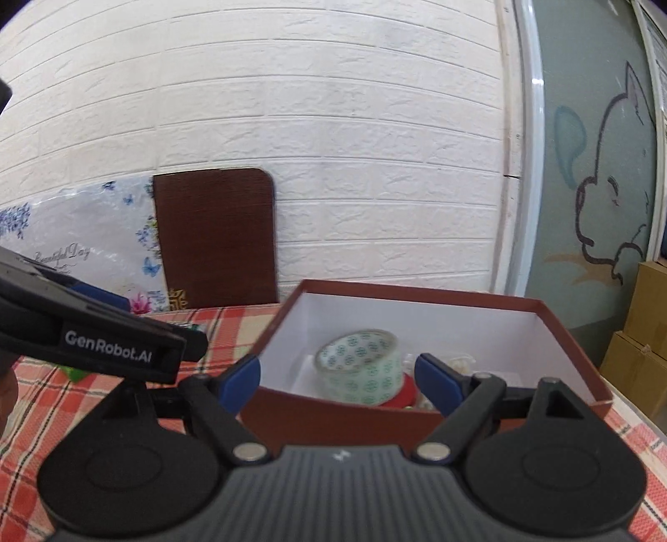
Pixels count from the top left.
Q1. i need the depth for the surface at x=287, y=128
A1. 44.7 centimetres

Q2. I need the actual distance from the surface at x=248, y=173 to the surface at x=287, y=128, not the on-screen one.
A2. 9.8 centimetres

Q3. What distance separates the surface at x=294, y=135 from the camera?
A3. 45.4 centimetres

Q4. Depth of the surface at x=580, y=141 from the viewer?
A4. 54.1 centimetres

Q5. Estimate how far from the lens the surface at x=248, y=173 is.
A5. 44.3 centimetres

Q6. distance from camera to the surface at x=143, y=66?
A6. 34.1 centimetres

